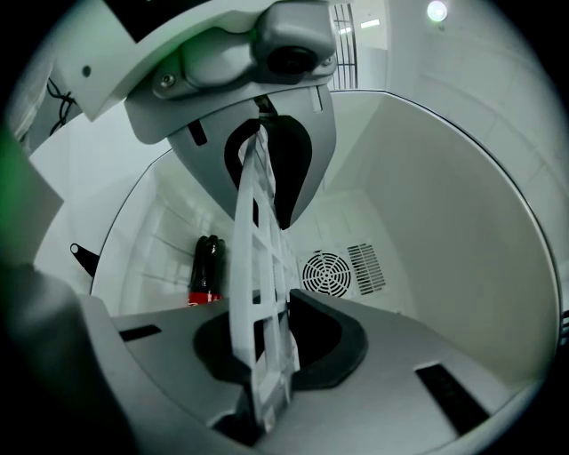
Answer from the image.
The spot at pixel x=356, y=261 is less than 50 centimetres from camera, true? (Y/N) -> Y
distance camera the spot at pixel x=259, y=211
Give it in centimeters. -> 10.5 centimetres
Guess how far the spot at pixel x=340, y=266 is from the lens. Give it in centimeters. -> 21.3 centimetres
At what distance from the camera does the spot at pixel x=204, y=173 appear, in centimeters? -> 6.7 centimetres
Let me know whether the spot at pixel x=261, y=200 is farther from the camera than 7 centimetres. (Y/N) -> Y
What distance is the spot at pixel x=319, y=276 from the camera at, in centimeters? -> 20.9 centimetres
